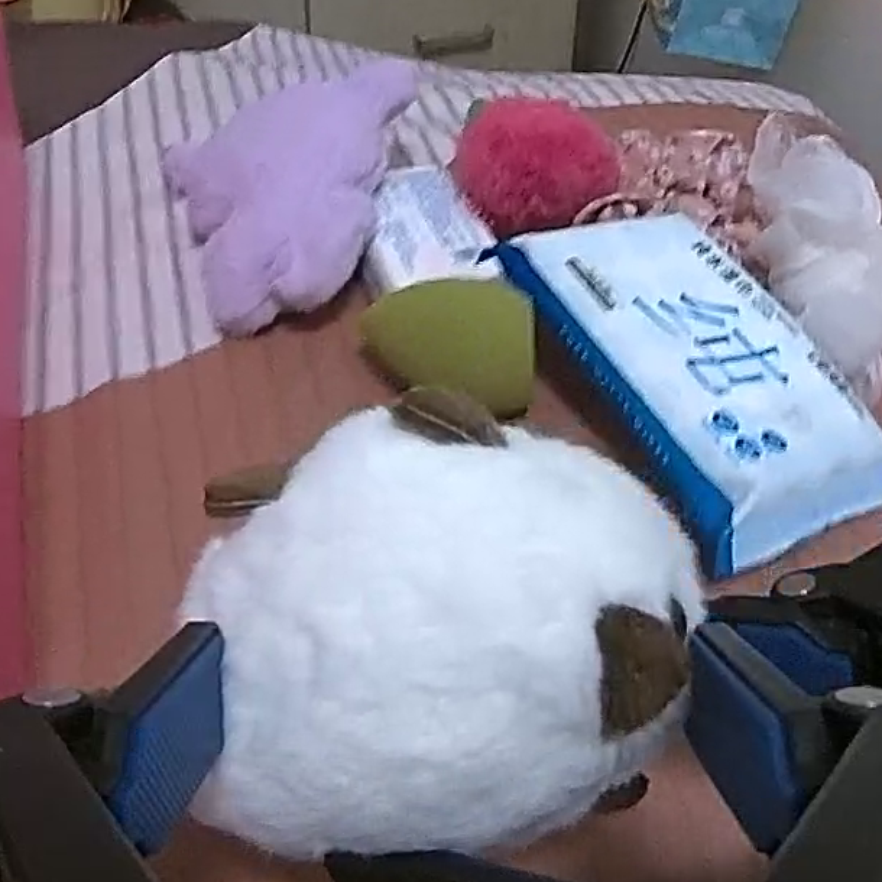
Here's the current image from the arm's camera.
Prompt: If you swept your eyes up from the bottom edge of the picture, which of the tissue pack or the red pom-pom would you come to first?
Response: The tissue pack

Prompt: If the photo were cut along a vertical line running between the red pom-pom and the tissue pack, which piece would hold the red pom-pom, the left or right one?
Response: Left

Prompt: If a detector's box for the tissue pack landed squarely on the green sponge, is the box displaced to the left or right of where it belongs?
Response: Left

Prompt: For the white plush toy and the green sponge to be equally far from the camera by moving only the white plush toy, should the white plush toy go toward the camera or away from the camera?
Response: Away from the camera

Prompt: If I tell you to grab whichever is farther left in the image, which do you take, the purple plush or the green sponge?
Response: The purple plush

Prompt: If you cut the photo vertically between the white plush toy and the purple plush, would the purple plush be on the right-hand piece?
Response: No

